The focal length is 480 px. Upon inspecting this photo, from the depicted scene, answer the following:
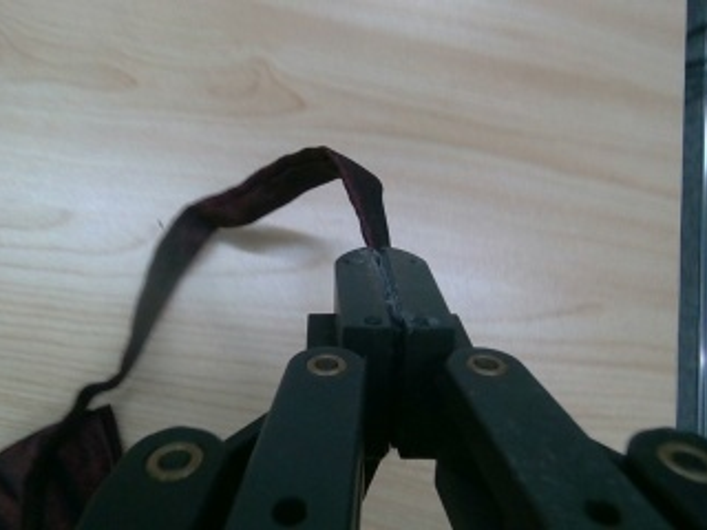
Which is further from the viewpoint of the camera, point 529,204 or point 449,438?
point 529,204

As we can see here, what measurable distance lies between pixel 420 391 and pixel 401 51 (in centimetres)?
16.9

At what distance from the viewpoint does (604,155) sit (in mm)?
212

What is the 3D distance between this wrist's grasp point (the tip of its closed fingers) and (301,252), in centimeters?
7.9

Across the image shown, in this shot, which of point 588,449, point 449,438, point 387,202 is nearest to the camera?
point 588,449

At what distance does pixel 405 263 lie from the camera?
0.113 meters

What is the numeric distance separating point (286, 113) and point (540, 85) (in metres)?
0.113

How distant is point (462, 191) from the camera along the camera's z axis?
200 millimetres

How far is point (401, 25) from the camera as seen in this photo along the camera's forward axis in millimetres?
210

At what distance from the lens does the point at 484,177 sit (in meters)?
0.202

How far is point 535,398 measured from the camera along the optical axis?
0.066 meters

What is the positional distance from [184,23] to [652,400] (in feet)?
0.807

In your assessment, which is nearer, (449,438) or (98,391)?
(449,438)

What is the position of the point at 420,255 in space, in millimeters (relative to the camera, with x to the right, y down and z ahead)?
(27, -4, 193)

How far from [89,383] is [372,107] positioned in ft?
0.501

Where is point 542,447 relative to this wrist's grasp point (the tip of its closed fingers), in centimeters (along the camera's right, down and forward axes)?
(1.6, 1.5, -5.7)

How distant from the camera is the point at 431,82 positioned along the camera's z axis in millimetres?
207

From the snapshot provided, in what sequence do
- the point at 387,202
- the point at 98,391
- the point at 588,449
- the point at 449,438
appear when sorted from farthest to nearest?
the point at 387,202 > the point at 98,391 > the point at 449,438 > the point at 588,449

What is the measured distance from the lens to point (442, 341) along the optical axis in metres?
0.082

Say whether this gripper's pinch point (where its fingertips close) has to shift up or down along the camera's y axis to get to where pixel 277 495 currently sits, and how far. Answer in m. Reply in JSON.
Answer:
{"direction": "down", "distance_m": 0.017}

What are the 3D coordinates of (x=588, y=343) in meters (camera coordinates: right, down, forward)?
(0.095, 0.032, 0.196)

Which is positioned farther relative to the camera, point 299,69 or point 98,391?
point 299,69

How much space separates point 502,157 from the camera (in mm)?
205

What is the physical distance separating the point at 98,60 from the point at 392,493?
0.668ft

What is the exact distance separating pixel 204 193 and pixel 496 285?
0.398ft

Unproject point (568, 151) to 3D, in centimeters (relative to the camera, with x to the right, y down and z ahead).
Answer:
(9.3, -4.9, 21.0)

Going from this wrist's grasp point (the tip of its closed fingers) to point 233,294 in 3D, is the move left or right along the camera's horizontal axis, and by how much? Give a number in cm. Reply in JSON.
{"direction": "left", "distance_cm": 5.1}
